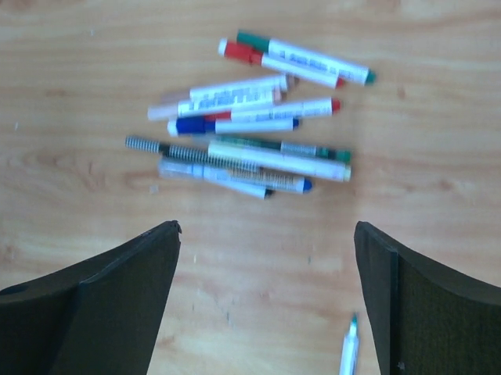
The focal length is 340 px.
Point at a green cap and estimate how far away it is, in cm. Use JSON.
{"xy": [258, 42], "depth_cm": 28.6}
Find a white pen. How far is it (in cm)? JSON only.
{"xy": [350, 343], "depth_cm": 28.6}
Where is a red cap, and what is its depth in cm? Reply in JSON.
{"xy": [334, 101], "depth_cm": 28.2}
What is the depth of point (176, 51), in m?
0.307
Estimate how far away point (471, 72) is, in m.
0.266
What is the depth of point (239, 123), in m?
0.289
